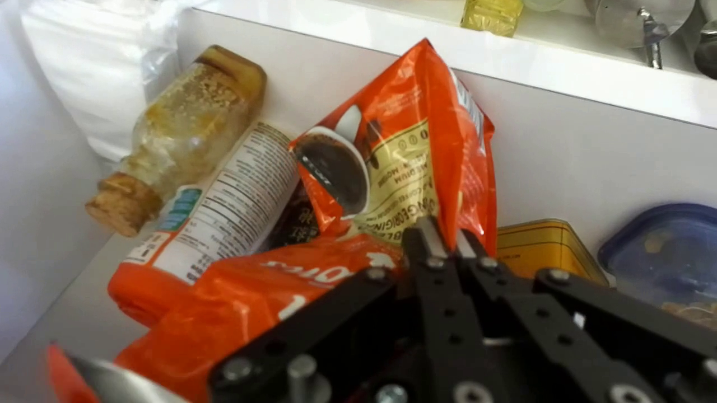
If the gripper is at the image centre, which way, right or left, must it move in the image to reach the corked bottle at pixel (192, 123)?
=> Left.
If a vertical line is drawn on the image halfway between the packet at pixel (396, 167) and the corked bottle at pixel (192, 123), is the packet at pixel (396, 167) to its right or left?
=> Right.
